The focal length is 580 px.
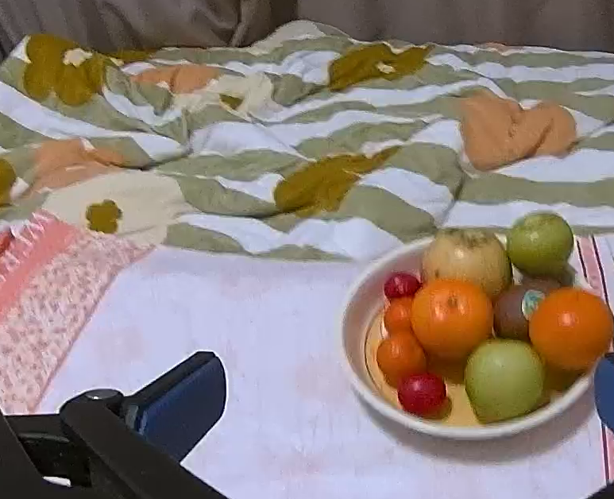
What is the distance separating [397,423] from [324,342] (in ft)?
0.322

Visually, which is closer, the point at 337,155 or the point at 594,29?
the point at 337,155

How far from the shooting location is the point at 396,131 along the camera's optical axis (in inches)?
40.41

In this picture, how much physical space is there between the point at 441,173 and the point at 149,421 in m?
0.835

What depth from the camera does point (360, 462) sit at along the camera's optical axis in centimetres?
38.2

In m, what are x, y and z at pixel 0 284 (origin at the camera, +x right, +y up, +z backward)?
(-0.346, -0.042, -0.601)

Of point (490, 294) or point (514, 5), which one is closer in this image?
point (490, 294)

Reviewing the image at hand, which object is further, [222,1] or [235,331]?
[222,1]

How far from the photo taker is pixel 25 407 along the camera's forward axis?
18.25 inches

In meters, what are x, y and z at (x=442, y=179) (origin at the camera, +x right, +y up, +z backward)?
(0.206, 0.108, -0.888)

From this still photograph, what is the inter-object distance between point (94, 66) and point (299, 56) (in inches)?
18.52

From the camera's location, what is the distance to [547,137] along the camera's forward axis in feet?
3.073

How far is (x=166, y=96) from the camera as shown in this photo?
1217 millimetres

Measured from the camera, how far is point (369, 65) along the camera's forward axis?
1.275 metres

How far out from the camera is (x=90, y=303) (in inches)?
21.77

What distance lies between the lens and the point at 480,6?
53.57 inches

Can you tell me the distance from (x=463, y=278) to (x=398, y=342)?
6.6 cm

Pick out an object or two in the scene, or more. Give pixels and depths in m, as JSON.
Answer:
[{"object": "cream bowl", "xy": [360, 357], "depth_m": 0.434}, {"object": "kiwi", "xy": [519, 310], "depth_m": 0.401}, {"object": "yellow apple", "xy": [467, 260], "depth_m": 0.426}, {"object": "pale pink towel", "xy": [255, 365], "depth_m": 0.463}]
